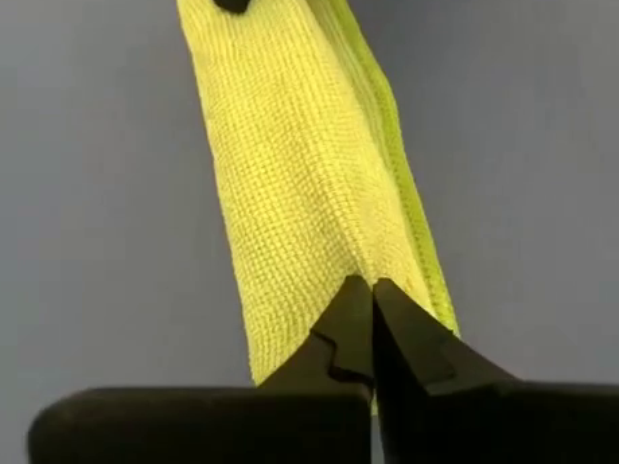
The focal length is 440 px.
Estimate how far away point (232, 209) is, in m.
0.130
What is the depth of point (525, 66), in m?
0.146
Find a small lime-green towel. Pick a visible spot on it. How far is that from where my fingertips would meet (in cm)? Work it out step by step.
Where the fingertips would meet: at (360, 299), depth ≈ 10.9 cm
Small lime-green towel: at (320, 202), depth ≈ 12.7 cm
Ahead = object depth − fingertip depth = 12.7 − 10.9 = 1.8 cm
Right of the fingertips ≈ -1.0 cm
Down from the fingertips ≈ -2.5 cm
Distance = √(ahead² + right² + down²) = √(1.8² + (-1.0)² + (-2.5)²) = 3.2 cm
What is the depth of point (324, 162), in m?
0.131
